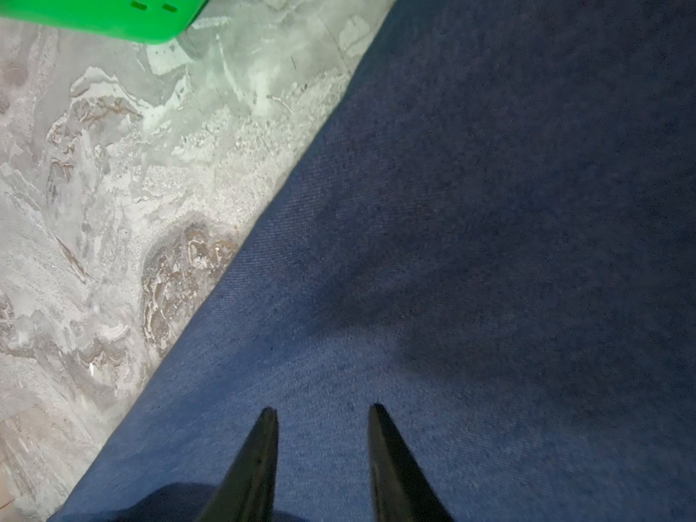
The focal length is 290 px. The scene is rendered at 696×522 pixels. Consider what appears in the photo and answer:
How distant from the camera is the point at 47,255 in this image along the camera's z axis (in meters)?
0.240

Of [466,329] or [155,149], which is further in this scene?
[155,149]

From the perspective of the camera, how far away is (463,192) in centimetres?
10.2

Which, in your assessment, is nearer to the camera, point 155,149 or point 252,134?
point 252,134

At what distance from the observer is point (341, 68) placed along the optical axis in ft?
0.360

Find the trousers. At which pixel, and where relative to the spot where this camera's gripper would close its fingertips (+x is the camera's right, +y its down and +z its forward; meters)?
[510,270], offset (0.062, -0.046, 0.005)

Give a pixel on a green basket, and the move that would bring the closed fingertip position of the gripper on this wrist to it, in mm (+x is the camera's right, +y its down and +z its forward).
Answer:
(79, 18), offset (-87, -132, 1)

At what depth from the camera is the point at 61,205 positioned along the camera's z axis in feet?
0.700

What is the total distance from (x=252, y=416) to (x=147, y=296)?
107 mm

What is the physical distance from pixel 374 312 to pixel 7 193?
1.243ft

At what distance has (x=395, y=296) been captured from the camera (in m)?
0.116

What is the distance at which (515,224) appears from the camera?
9.7 centimetres

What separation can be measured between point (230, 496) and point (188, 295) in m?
0.134

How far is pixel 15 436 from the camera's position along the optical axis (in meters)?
0.387

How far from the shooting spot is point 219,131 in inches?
5.42

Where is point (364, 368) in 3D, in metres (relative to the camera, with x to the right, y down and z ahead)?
(0.006, 0.042, 0.125)

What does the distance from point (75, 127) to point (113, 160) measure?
5.1 centimetres

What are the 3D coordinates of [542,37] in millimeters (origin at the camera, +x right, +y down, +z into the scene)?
(52, -57, 84)
